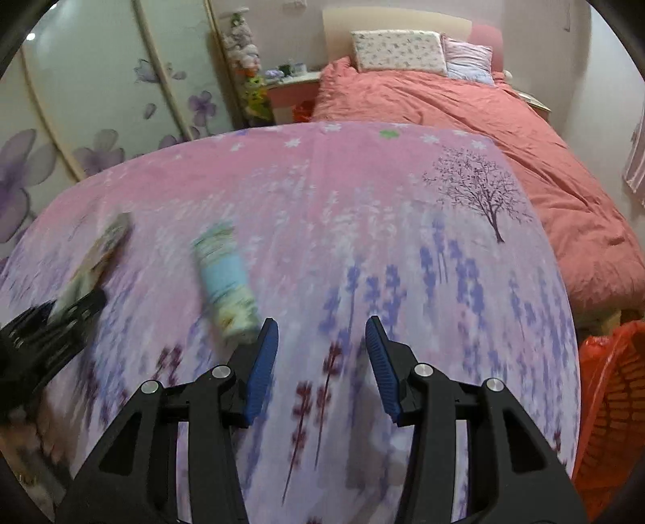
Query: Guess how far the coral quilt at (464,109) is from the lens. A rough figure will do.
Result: 91 centimeters.
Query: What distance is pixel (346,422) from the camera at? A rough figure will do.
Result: 10 centimeters.
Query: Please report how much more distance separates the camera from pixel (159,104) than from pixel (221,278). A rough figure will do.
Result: 87 centimeters.
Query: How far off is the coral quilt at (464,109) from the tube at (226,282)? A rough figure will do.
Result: 133 centimeters.
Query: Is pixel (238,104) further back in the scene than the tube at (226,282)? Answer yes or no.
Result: Yes.
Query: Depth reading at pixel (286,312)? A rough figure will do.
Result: 14 centimeters.
